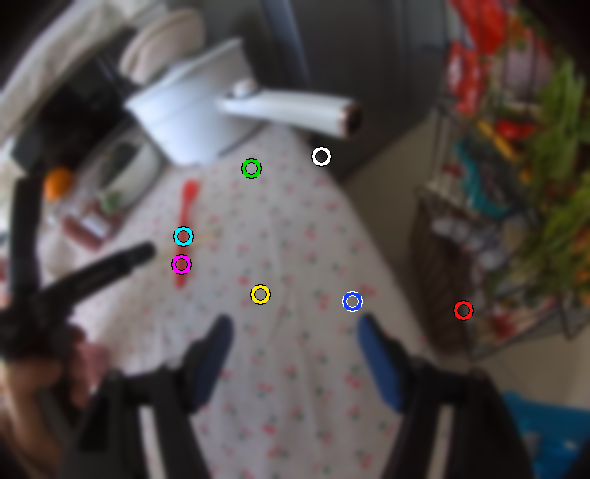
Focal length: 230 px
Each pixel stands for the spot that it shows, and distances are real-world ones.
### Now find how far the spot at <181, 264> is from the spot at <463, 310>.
approx. 39.0 cm

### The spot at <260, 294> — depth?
approx. 22.5 cm

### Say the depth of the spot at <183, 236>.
approx. 28.1 cm

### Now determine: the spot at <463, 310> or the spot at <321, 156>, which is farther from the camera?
the spot at <321, 156>

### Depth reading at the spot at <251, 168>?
approx. 31.8 cm

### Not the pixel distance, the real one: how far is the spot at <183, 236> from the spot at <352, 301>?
approx. 23.1 cm

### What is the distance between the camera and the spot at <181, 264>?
approx. 26.2 cm

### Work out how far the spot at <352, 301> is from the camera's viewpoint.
approx. 19.7 cm

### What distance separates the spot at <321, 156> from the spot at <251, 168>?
approx. 27.0 cm

